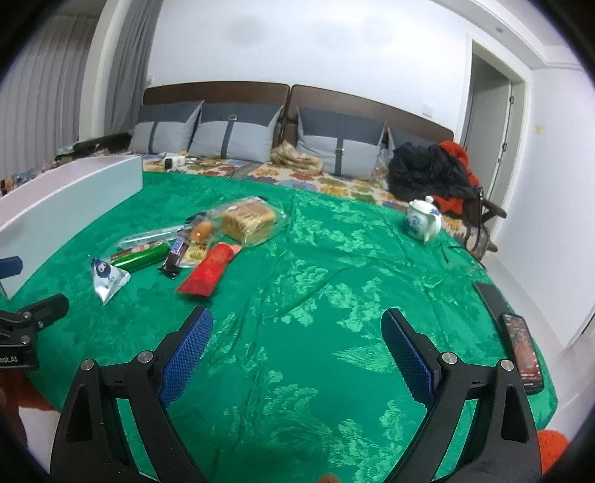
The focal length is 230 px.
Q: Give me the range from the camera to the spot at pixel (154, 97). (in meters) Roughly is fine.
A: approx. 1.32 meters
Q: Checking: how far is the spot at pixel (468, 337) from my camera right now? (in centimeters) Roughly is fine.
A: approx. 23 centimeters
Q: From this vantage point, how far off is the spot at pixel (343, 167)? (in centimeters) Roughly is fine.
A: approx. 130 centimeters
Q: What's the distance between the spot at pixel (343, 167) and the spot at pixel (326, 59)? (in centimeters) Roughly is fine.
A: approx. 84 centimeters
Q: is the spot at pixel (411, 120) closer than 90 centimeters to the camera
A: no
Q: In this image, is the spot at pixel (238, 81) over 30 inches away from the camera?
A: yes
